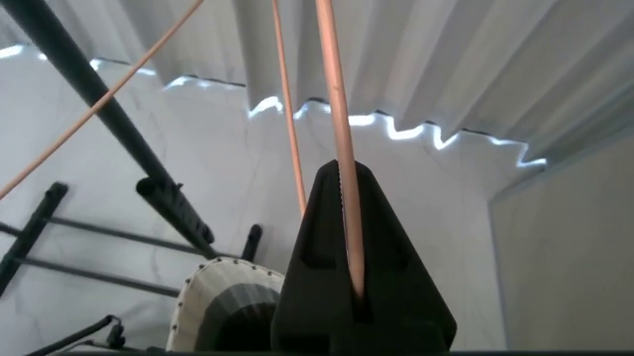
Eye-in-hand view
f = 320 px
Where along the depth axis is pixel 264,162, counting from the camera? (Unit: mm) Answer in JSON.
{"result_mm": 1245}
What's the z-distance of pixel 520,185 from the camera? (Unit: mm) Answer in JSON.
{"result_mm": 1142}
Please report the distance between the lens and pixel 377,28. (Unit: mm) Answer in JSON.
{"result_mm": 964}
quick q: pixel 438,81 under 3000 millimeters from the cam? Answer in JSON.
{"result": true}
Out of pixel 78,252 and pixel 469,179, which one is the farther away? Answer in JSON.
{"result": "pixel 469,179"}
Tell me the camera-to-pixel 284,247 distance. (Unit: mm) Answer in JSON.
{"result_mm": 1111}
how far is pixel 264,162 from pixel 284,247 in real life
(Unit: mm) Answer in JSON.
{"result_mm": 340}
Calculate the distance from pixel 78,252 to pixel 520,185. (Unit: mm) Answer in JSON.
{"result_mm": 1540}
